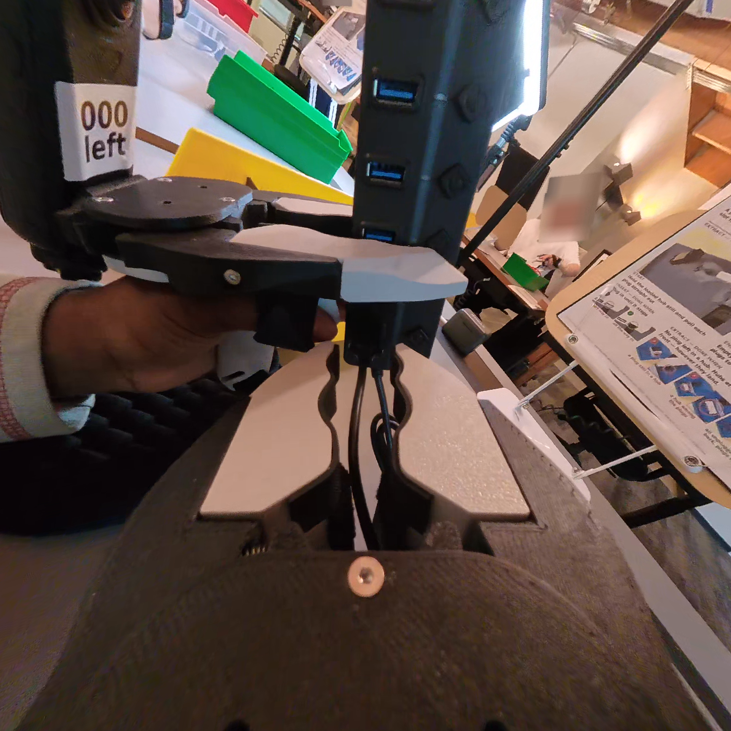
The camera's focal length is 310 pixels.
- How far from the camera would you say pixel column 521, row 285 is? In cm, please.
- Approx. 186.7 centimetres
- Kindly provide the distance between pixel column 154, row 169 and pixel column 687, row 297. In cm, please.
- Approx. 69.6 centimetres
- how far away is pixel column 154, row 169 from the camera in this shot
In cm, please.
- Approx. 38.7 centimetres
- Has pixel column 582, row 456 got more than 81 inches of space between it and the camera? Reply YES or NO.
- YES
